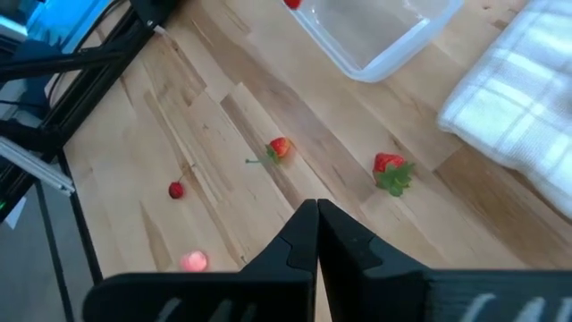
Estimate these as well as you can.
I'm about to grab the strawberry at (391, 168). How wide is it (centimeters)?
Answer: Roughly 3.6 centimeters.
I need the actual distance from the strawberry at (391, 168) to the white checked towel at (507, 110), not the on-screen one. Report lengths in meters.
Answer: Roughly 0.097 meters.
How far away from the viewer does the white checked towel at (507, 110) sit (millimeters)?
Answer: Roughly 222 millimeters.
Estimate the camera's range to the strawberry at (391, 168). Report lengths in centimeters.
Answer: Roughly 25.7 centimeters.
